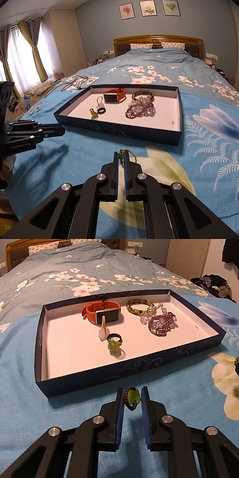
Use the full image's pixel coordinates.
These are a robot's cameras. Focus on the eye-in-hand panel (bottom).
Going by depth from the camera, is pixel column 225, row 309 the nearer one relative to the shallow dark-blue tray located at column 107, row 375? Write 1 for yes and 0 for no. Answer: 0
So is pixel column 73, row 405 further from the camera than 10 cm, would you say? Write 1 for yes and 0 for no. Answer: 1
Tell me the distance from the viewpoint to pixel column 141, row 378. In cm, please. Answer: roughly 17.8 cm
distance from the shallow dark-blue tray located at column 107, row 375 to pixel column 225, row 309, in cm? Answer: roughly 43.8 cm
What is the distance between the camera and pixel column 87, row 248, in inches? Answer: roughly 54.1 in
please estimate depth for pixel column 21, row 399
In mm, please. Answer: roughly 146 mm
